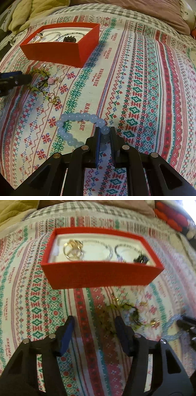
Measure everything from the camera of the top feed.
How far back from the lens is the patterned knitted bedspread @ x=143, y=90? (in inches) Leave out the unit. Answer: 5.5
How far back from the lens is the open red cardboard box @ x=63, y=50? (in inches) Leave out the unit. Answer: 5.3
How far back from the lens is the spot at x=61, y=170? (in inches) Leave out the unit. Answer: 2.0
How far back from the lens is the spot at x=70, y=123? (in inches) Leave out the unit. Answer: 5.0
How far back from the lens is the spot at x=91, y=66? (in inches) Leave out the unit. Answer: 6.7
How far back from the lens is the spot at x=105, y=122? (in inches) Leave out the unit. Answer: 4.9
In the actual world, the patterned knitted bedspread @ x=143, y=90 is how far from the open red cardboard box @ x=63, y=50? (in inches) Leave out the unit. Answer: 5.9
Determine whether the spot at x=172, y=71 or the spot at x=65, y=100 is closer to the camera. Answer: spot at x=65, y=100
